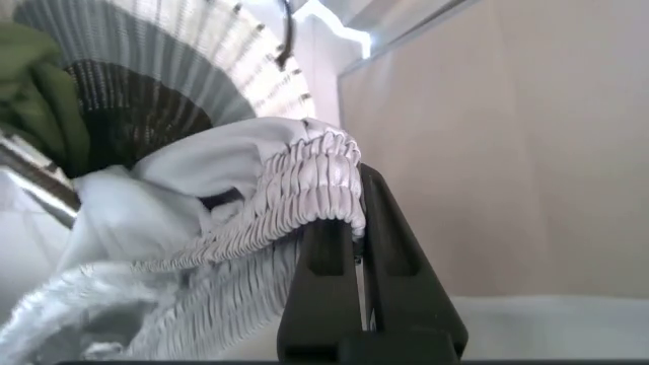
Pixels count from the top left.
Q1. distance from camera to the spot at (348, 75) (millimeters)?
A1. about 1197 millimeters

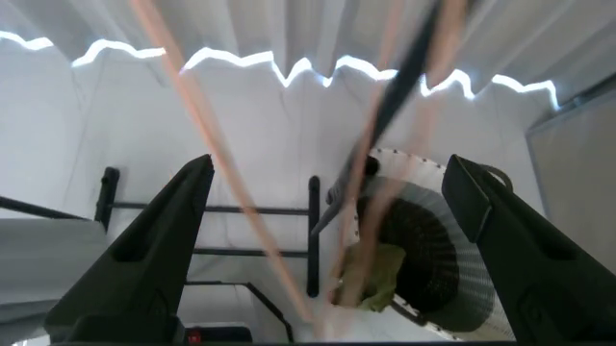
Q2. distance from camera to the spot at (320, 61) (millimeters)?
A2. about 1179 millimeters

